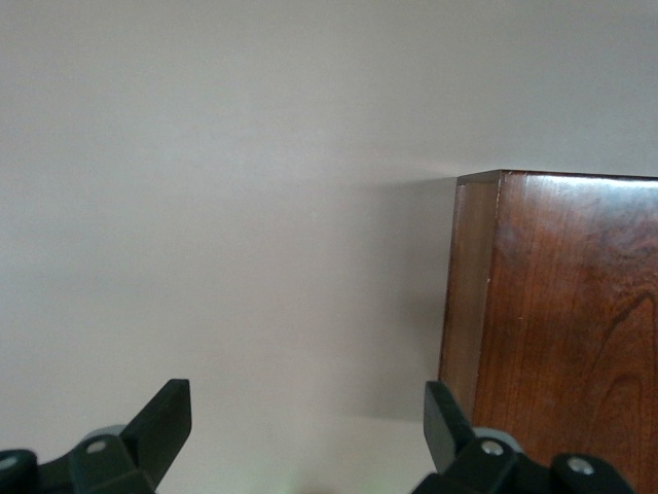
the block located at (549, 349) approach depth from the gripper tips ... 24.7 centimetres
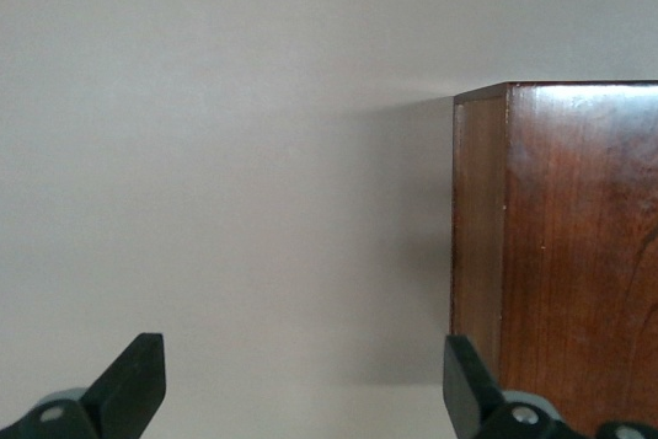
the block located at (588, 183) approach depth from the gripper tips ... 27.1 centimetres
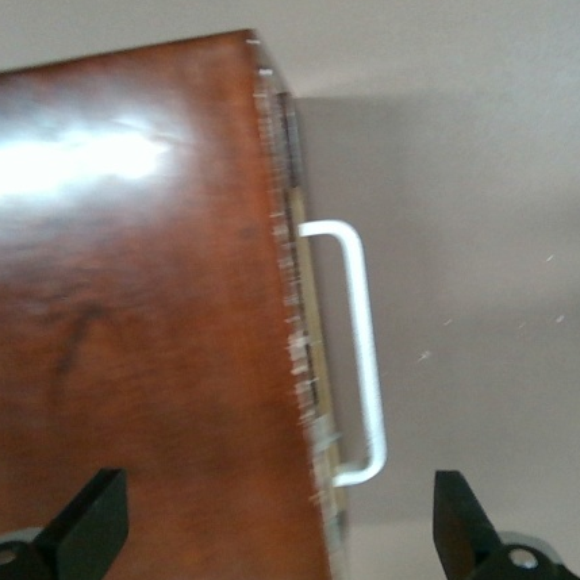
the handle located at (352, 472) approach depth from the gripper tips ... 16.7 centimetres
